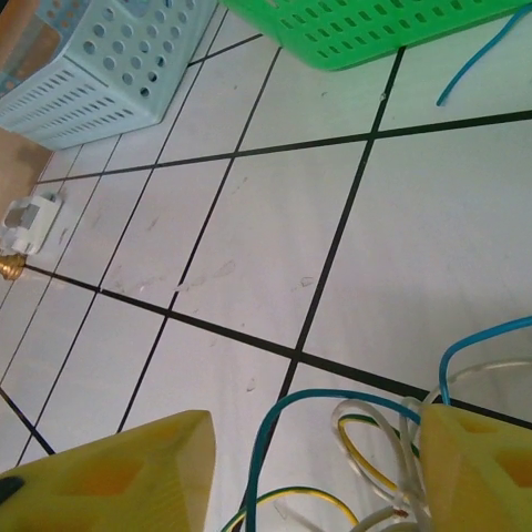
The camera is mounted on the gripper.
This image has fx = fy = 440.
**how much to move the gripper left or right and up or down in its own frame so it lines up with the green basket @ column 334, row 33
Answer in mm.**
The in-plane displacement from the gripper axis to the green basket @ column 334, row 33 amounts to 10 millimetres to the right and 80 millimetres up.

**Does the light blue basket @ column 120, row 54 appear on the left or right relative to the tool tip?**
To line up with the light blue basket @ column 120, row 54, the gripper must shift left.

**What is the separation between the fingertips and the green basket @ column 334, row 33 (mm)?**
From the end effector fingertips to the green basket @ column 334, row 33 it is 169 millimetres.

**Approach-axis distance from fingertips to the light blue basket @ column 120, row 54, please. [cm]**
For the fingertips to be even with the light blue basket @ column 120, row 54, the arm must advance 28.5 centimetres.

